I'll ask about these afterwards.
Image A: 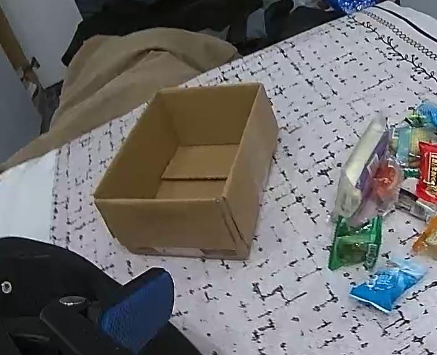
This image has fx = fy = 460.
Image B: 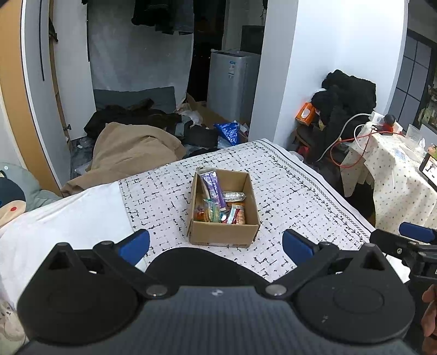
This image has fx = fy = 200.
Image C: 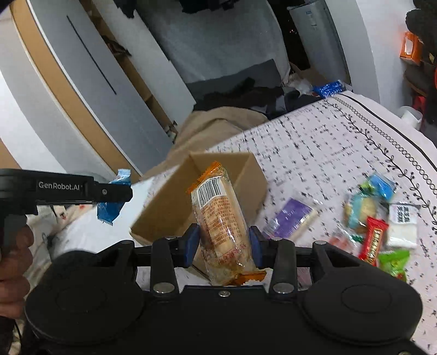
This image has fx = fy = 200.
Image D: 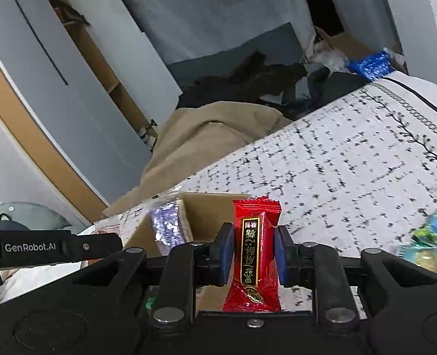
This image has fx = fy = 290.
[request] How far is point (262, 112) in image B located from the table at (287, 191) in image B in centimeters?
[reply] 78.1
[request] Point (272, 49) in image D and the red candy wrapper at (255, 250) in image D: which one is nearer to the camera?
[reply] red candy wrapper at (255, 250) in image D
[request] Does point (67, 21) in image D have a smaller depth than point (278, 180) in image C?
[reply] No.
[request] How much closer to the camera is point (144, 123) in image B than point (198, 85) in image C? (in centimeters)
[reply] 25.9
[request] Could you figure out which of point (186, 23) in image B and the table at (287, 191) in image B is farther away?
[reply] point (186, 23) in image B
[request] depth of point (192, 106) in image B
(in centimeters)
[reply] 222.0
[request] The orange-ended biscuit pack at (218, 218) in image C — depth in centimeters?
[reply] 13.5
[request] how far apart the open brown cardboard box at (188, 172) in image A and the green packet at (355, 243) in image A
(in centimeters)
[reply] 27.5
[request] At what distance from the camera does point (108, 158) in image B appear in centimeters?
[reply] 89.8
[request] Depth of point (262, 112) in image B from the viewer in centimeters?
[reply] 128.6
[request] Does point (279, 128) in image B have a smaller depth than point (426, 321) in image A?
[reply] No.
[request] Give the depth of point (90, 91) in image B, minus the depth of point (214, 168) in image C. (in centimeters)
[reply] 132.4
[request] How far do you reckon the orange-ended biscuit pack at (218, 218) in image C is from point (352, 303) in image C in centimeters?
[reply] 10.3
